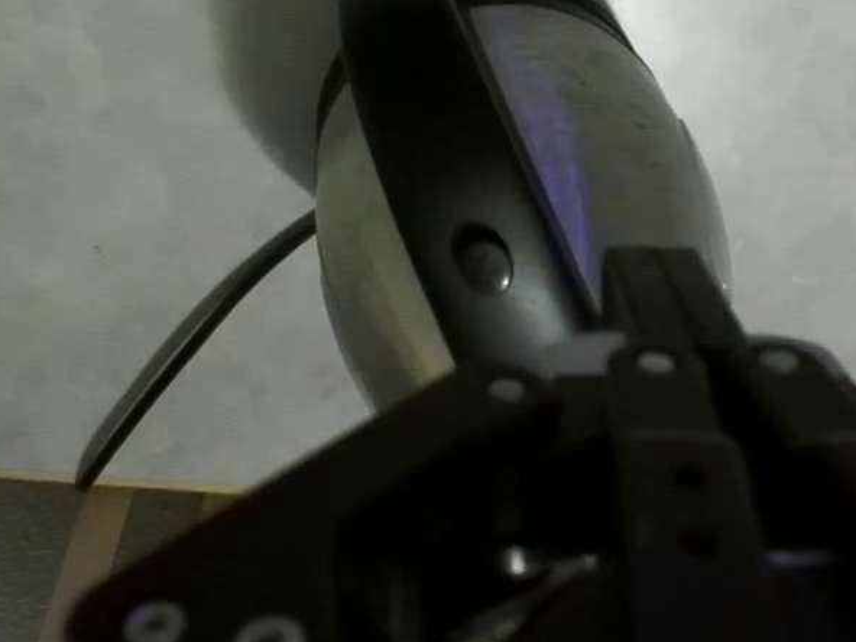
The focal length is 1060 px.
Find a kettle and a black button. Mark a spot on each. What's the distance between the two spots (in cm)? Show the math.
Kettle: pixel (503, 142), depth ≈ 27.3 cm
Black button: pixel (485, 262), depth ≈ 27.7 cm
Difference across the image ≈ 3.1 cm
Depth difference = 27.7 - 27.3 = 0.4 cm
Distance = √(difference across the image² + depth difference²) = √(3.1² + 0.4²) = 3.1 cm
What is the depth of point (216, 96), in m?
0.49
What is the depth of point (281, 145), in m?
0.50
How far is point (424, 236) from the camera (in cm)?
27.7
